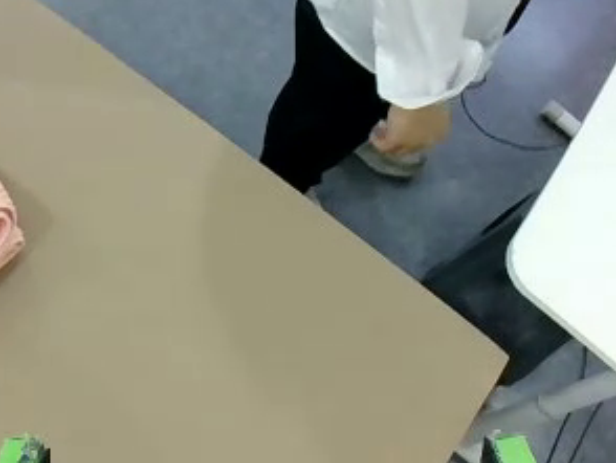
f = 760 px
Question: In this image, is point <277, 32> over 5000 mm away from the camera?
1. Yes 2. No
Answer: 2

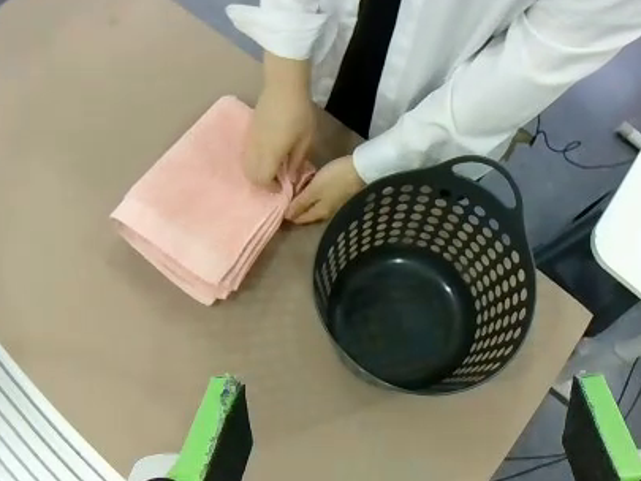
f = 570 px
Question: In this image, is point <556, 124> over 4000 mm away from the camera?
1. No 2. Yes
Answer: 1

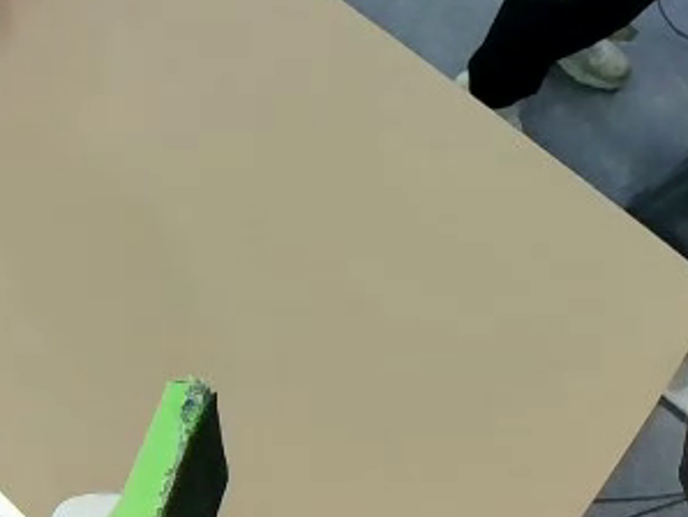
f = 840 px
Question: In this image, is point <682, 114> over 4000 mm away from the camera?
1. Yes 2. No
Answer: 2

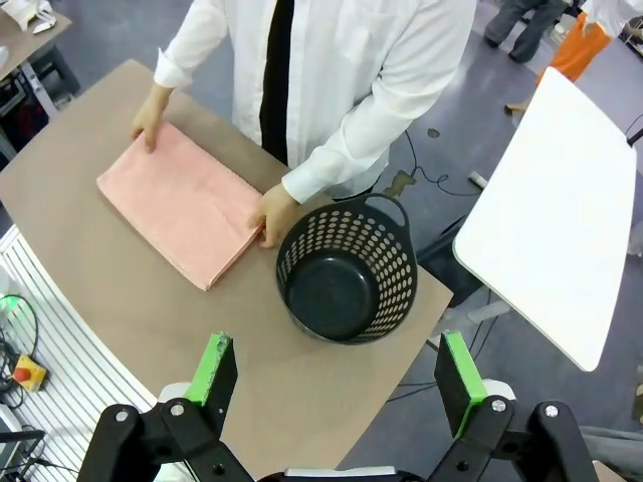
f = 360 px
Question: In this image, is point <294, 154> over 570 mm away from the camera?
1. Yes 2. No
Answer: 1

